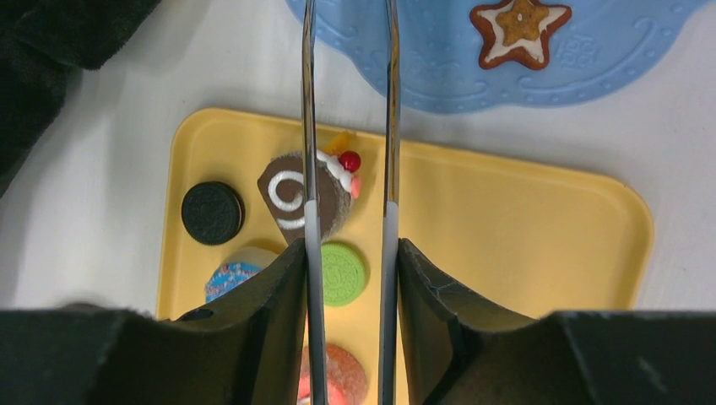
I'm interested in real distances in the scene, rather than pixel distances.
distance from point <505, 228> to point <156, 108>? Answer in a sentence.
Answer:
Between point <505, 228> and point <156, 108>, the distance is 26.3 cm.
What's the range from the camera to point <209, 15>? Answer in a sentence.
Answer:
Seen from the camera, point <209, 15> lies at a depth of 25.6 cm.
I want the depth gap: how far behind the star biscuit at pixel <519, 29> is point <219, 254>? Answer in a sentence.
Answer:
Seen from the camera, point <219, 254> lies further off than the star biscuit at pixel <519, 29> by about 7.5 cm.
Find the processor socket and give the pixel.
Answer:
No processor socket in view, so I can't say.
